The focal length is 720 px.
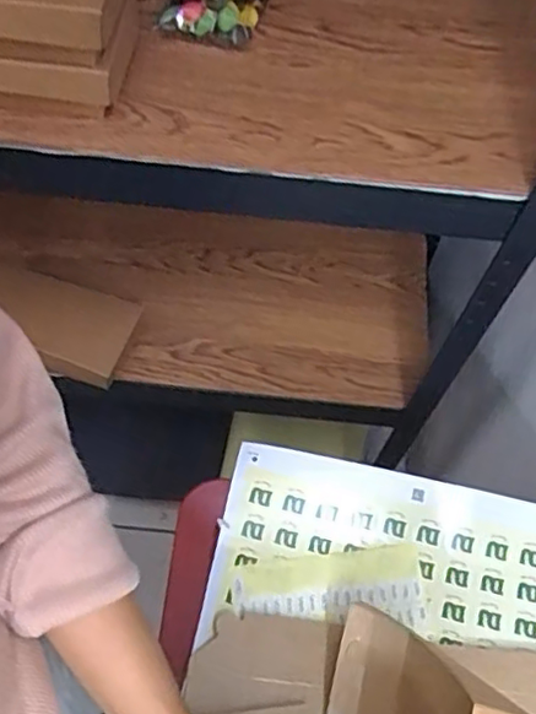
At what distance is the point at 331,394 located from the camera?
2.952 ft

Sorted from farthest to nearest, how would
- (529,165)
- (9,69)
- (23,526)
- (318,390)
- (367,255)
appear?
(367,255) > (318,390) > (529,165) > (9,69) > (23,526)

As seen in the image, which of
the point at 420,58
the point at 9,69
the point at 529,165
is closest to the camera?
the point at 9,69

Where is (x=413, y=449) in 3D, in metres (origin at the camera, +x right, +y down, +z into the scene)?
(0.194, 0.125, 0.959)

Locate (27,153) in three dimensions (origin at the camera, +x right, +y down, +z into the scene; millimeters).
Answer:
(-190, -159, 573)

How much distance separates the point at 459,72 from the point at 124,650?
1.793 ft

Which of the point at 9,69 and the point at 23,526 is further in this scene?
the point at 9,69

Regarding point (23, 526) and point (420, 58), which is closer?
point (23, 526)

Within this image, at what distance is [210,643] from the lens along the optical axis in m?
0.558

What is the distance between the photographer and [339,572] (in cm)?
61.4

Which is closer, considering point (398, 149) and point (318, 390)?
point (398, 149)

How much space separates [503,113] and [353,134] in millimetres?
130

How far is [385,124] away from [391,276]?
1.368 feet

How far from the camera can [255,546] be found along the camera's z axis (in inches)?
24.36

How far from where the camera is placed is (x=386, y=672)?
22.03 inches

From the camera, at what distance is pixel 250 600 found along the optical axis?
0.594 metres

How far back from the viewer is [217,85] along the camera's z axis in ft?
2.039

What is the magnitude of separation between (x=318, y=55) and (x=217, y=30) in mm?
90

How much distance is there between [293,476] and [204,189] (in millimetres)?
257

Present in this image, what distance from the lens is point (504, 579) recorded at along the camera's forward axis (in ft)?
2.042

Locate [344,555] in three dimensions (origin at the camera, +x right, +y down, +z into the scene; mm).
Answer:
(67, 175, 620)

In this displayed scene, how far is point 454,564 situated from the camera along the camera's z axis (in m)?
0.626

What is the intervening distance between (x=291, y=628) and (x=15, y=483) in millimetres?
320
